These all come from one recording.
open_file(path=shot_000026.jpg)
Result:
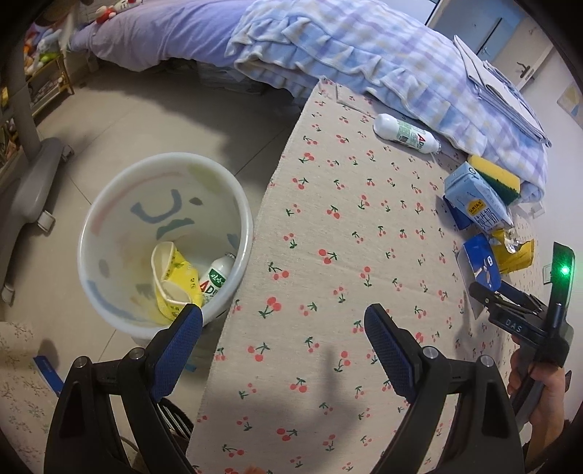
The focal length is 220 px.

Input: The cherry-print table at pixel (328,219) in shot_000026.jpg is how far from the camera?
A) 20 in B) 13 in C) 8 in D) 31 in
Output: C) 8 in
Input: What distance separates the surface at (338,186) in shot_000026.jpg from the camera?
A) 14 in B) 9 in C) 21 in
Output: B) 9 in
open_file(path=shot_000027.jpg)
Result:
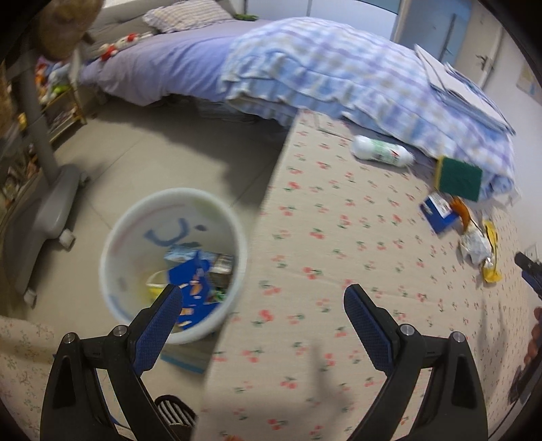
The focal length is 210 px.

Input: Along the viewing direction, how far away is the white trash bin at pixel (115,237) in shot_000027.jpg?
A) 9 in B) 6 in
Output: A) 9 in
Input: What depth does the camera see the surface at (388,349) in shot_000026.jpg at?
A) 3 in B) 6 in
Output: A) 3 in
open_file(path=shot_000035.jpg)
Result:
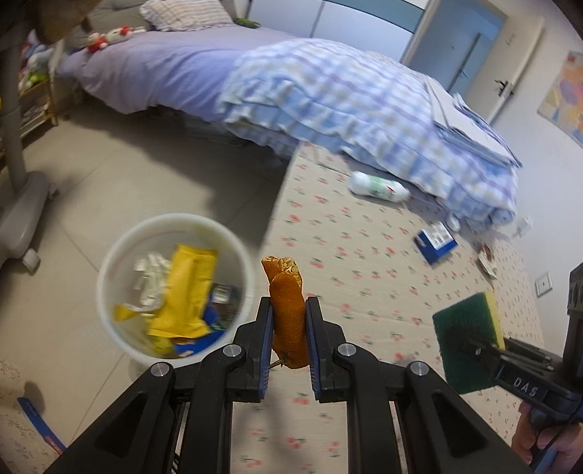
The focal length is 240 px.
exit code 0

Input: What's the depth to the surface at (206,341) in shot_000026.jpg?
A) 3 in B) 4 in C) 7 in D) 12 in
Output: D) 12 in
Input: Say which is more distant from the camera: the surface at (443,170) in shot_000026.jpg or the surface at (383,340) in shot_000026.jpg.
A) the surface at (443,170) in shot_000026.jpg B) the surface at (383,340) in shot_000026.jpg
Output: A) the surface at (443,170) in shot_000026.jpg
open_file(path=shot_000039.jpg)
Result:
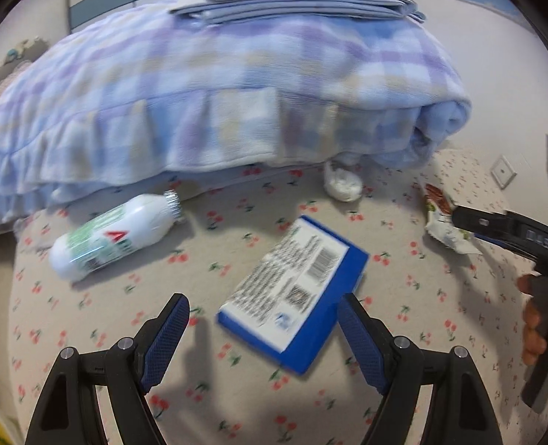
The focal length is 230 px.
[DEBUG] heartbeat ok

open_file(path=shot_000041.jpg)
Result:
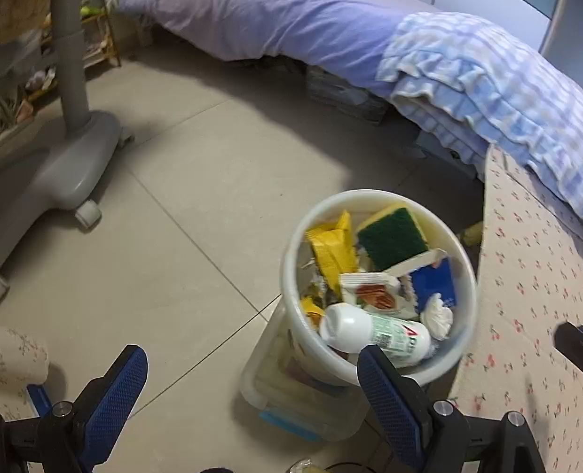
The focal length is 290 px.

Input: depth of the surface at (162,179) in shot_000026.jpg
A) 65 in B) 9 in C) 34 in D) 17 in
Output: B) 9 in
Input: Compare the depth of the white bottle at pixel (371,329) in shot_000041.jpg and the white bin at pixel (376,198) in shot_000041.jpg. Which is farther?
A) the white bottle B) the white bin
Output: B) the white bin
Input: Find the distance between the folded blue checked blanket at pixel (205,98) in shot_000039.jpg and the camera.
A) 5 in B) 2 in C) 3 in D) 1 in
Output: A) 5 in
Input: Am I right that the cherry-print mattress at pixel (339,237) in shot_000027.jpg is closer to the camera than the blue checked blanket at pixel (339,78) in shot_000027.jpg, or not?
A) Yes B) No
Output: A) Yes
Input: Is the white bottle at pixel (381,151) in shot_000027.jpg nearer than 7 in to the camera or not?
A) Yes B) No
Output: B) No
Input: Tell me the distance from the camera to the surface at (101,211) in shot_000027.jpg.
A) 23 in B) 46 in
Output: A) 23 in
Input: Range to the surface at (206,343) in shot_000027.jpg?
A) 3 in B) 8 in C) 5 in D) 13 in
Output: D) 13 in
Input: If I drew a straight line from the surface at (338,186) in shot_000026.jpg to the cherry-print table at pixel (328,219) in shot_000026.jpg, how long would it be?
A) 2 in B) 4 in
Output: A) 2 in
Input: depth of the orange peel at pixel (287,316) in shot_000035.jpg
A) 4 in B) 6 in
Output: A) 4 in
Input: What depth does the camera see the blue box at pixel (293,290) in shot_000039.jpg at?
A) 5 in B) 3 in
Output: A) 5 in
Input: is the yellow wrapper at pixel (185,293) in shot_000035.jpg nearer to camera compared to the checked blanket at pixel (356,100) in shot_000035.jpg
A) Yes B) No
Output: A) Yes
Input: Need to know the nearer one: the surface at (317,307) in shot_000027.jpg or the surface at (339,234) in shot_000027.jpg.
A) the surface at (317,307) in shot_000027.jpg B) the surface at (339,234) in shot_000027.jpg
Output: A) the surface at (317,307) in shot_000027.jpg
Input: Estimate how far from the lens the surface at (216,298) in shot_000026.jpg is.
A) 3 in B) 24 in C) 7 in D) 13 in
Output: C) 7 in
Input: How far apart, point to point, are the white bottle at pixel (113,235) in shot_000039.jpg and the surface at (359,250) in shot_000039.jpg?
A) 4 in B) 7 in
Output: B) 7 in
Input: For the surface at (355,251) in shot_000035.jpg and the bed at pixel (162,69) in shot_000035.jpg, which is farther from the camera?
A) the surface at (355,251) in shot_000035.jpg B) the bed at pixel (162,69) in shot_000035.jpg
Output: B) the bed at pixel (162,69) in shot_000035.jpg
